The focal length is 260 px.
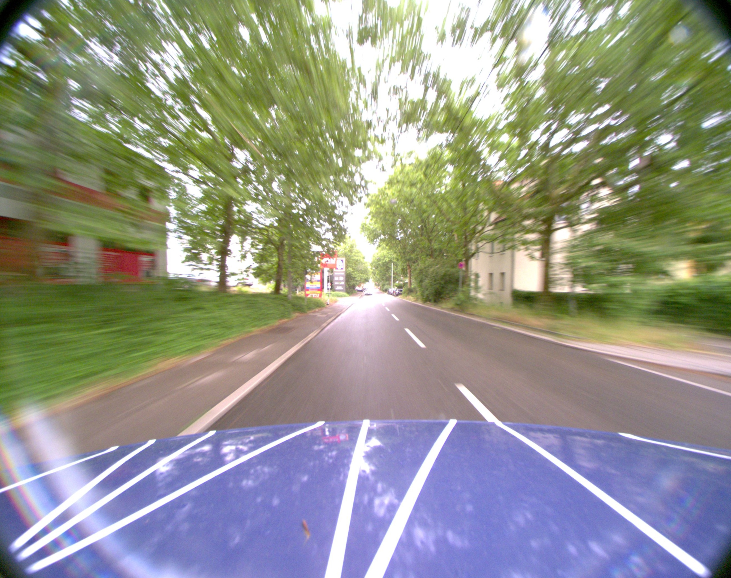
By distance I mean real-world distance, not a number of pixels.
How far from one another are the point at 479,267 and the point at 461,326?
1872 cm

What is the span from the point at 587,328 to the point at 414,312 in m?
10.6

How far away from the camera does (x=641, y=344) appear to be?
6354 millimetres

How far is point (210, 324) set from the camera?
7.22m

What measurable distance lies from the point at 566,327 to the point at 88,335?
1092cm

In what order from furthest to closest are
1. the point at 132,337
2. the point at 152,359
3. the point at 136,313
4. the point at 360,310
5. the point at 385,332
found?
the point at 360,310 → the point at 385,332 → the point at 136,313 → the point at 152,359 → the point at 132,337

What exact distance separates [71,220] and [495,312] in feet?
41.3

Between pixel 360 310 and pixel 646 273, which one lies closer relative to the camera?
pixel 646 273

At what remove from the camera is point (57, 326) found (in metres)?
4.08

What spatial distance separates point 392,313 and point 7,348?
15151 millimetres

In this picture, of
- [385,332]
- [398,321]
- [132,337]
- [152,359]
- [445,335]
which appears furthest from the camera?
[398,321]

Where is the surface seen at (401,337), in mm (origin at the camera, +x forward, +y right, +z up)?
(8695, 1176, -1558)

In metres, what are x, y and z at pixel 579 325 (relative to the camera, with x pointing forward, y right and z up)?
(7.21, 5.97, -0.94)

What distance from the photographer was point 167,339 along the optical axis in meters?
5.62

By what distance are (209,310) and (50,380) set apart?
4425 mm

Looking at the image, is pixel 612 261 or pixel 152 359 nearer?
pixel 152 359

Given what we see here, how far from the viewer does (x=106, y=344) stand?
14.3ft

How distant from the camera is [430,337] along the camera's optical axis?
858cm

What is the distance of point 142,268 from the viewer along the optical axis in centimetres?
1513

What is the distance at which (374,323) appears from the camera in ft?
41.5

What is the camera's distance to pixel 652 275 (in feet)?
22.0

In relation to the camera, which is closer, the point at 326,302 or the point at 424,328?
the point at 424,328

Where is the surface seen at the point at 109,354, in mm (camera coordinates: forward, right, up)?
(4353, -4363, -1062)
